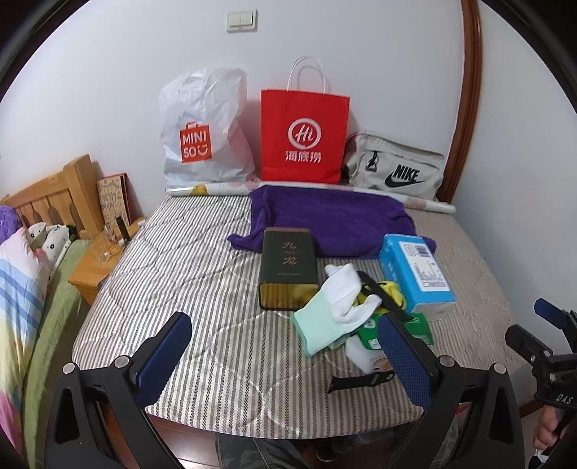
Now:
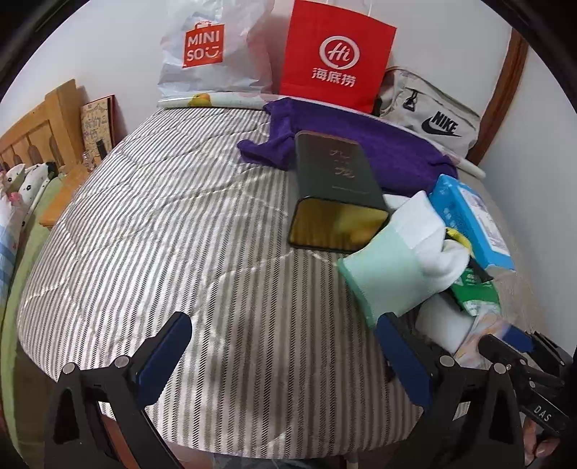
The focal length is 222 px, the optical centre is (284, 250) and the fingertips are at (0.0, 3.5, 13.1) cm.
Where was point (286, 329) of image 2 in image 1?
[259, 358]
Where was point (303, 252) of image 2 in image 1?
[271, 312]
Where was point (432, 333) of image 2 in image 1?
[353, 359]
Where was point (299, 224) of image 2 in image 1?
[266, 296]
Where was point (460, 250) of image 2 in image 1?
[367, 305]
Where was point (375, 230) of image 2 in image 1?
[313, 295]
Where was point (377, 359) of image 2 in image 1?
[318, 376]
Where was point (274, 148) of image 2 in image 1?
[251, 240]
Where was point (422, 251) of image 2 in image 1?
[335, 308]
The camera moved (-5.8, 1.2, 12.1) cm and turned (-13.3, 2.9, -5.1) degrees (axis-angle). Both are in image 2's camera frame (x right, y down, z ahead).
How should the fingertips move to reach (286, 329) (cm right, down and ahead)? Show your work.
Same point in image 1: (259, 358)
Lens distortion: too large to triangulate
Depth ≈ 16.1 cm
Right of the camera ≈ 0.1 cm
Down from the camera ≈ 6.0 cm
From the fingertips = (right, down, depth) - fingertips = (0.1, 6.0, 16.1) - (0.0, 3.5, 13.1) = (0.1, 2.5, 3.0) cm
If I closed now, would that point be between the fingertips? no
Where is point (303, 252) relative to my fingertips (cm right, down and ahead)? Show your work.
Same point in image 1: (271, 312)
Lens distortion: small
Without the rotation = (271, 312) rotated by (13.3, -2.9, 5.1) degrees = (257, 257)
Shift in x = 257 - 303 = -46 px
Pixels from centre = 257 - 284 = -27 px
Depth = (focal length * move right - pixels from centre * move ahead) / shift = (222 * (-5.8) - (-27) * 12.1) / (-46) = (-1287.6 - (-326.7)) / (-46) = -960.9 / (-46) = 20.9 cm
Right of the camera = (x - centre x) * depth / focal length = (303 - 284) * 20.9 / 222 = 1.8 cm
Down from the camera = (y - centre y) * depth / focal length = (252 - 250) * 20.9 / 222 = 0.2 cm
From the fingertips = (right, down, depth) - fingertips = (1.8, 0.2, 20.9) - (0.0, 3.5, 13.1) = (1.8, -3.3, 7.8) cm
If I closed now, would that point be between the fingertips? no
